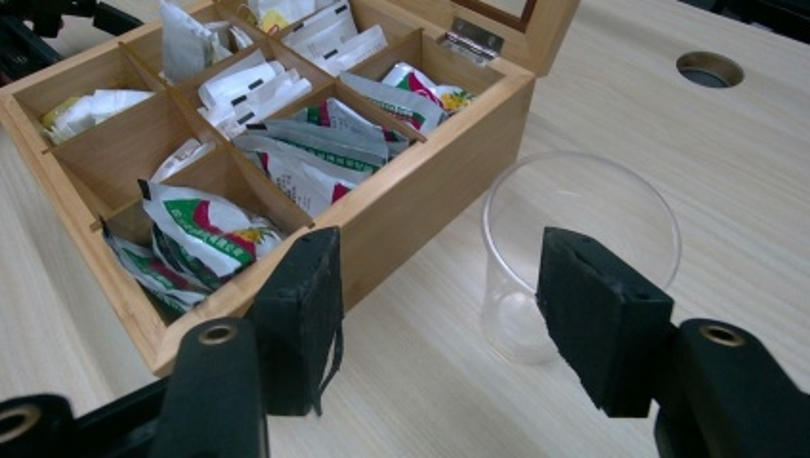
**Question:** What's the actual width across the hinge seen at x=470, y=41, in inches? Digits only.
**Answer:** 0.8

